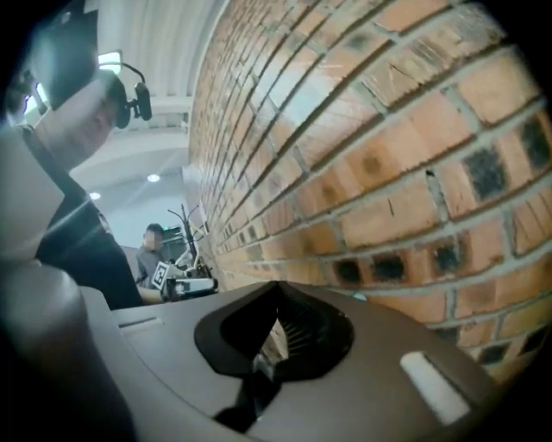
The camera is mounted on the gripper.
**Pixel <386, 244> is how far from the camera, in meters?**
Maybe 0.122 meters.

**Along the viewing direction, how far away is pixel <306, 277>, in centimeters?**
Pixel <306, 277> sits about 24.1 centimeters away.

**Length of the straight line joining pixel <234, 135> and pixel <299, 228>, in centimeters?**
That's roughly 33.0 centimeters.

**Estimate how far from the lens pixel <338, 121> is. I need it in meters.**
Around 0.129 meters.

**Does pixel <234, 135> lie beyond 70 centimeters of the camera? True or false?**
false

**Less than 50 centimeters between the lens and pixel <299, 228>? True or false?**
true

